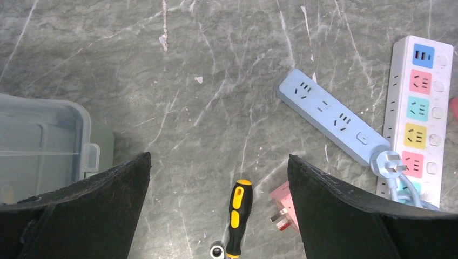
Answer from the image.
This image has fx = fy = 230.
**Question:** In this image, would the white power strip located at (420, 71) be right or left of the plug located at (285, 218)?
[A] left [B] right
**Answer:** B

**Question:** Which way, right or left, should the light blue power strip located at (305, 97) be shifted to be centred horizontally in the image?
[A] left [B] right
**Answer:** A

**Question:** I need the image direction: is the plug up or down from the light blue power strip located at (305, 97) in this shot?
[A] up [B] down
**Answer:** B

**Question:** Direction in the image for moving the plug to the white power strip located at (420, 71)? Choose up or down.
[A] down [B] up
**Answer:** B

